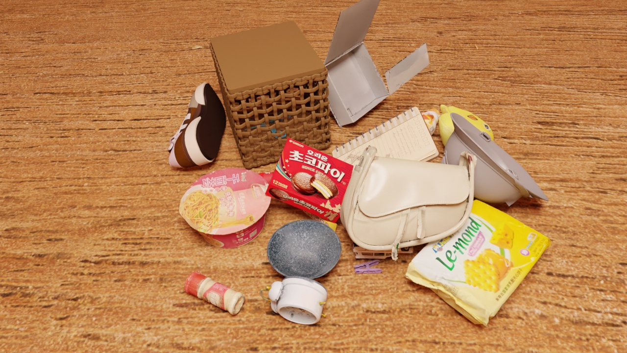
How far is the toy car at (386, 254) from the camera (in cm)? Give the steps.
Edge pixels: (352, 249), (412, 253)
Real size across the view ≈ 11.4 cm
Size in the image = √((412 − 352)² + (253 − 249)²) = 60 px
Focal length ≈ 450 px
Depth = focal length × real size / size in the image = 450 × 11.4 / 60 = 85.5 cm
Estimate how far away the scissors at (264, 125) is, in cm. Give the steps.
Edge pixels: (250, 127), (292, 116)
Real size across the view ≈ 11.4 cm
Size in the image = √((292 − 250)² + (127 − 116)²) = 43 px
Depth = focal length × real size / size in the image = 450 × 11.4 / 43 = 119.3 cm
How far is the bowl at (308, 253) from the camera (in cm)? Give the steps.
Edge pixels: (266, 249), (341, 249)
Real size across the view ≈ 13.9 cm
Size in the image = 341 − 266 = 75 px
Depth = focal length × real size / size in the image = 450 × 13.9 / 75 = 83.4 cm
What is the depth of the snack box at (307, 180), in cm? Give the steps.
Edge pixels: (276, 165), (344, 194)
Real size across the view ≈ 15.2 cm
Size in the image = √((344 − 276)² + (194 − 165)²) = 74 px
Depth = focal length × real size / size in the image = 450 × 15.2 / 74 = 92.4 cm
